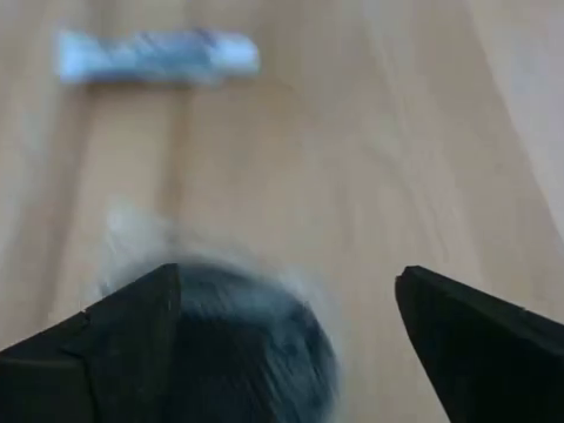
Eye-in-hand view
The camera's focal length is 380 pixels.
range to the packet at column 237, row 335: 14.3cm
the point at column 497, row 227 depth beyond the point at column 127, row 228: 3.3cm
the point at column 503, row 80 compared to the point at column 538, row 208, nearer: The point at column 538, row 208
